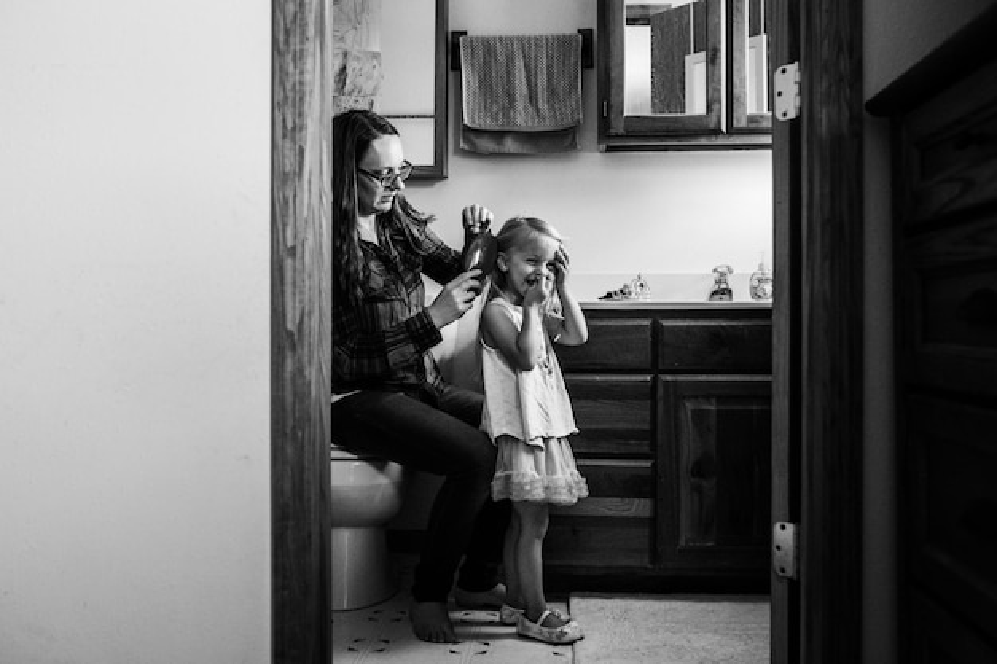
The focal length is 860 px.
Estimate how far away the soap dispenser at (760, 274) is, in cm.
253.7
